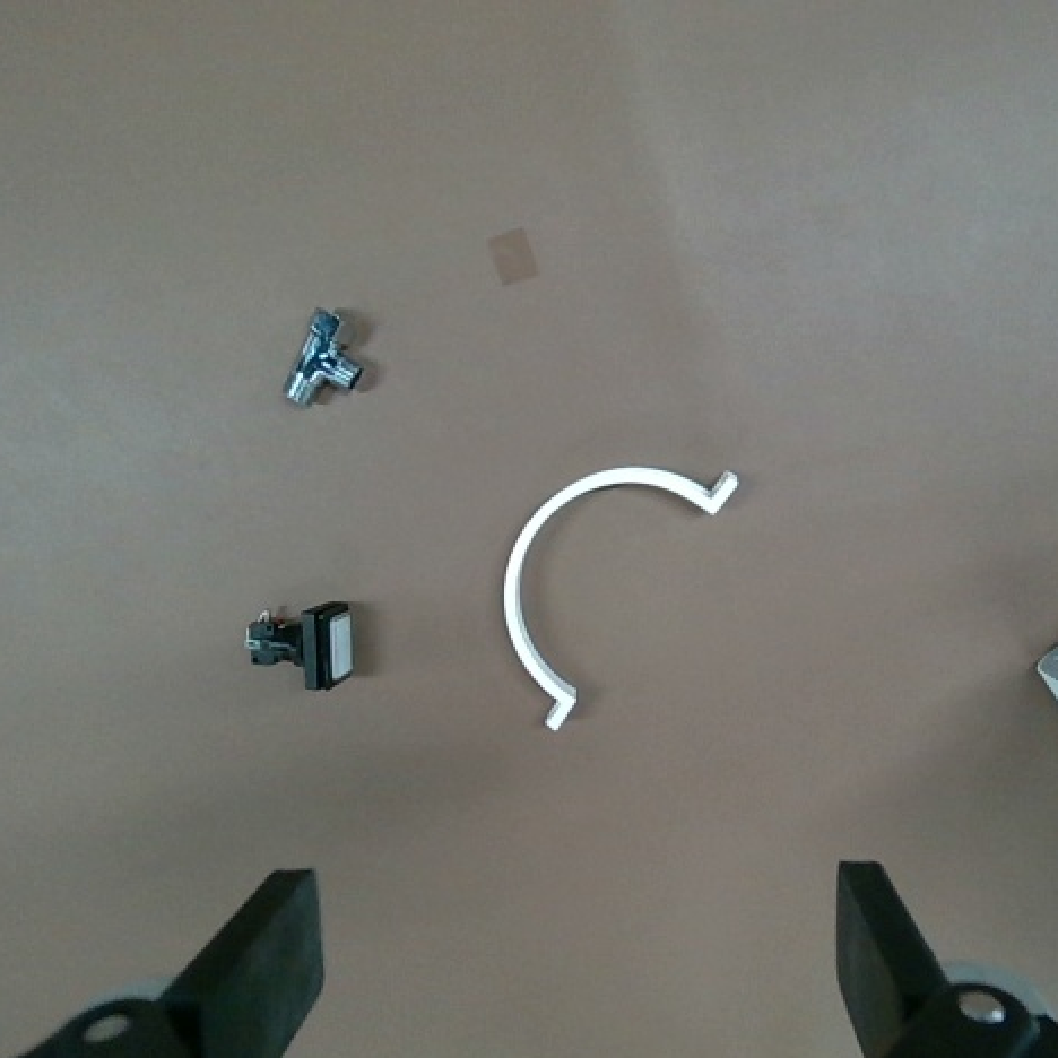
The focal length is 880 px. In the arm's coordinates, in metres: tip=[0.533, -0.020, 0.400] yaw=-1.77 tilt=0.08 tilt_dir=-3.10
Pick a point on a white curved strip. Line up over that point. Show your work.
White curved strip: at (622, 475)
Spot straight below the gripper: (609, 542)
Error right in the picture ~ 0.010 m
Error up in the picture ~ 0.043 m
Picture right, in the arm's axes = (cos(yaw), sin(yaw)) = (cos(-1.77), sin(-1.77)) = (-0.198, -0.980)
Picture up, in the arm's axes = (-sin(yaw), cos(yaw)) = (0.980, -0.198)
Move = error right * picture right + error up * picture up = 0.010 * (-0.198, -0.980) + 0.043 * (0.980, -0.198) = (0.040, -0.018) m
Goal = tip + move = (0.533, -0.020) + (0.040, -0.018) = (0.573, -0.038) m
Length of the move = sqrt(0.040**2 + (-0.018)**2) = 0.044 m
Lined up to begin with (within 0.02 m)? 0.044 >= 0.02, so no
